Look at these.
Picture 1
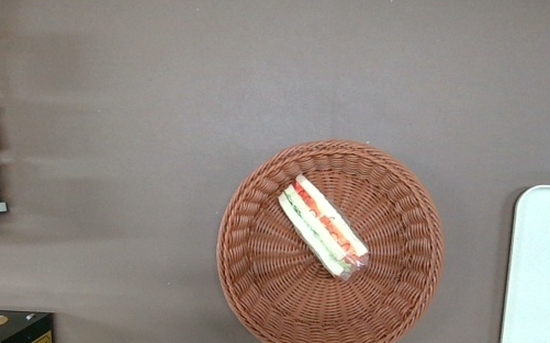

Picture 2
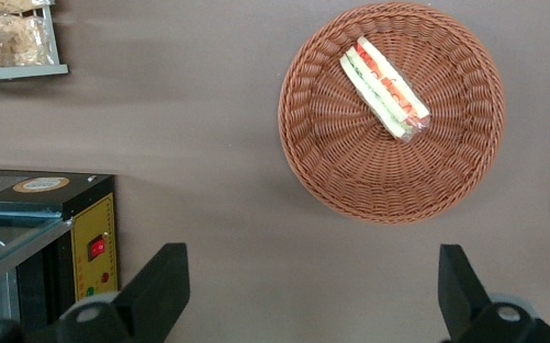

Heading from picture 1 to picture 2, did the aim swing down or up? down
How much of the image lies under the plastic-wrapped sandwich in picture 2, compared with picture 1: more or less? more
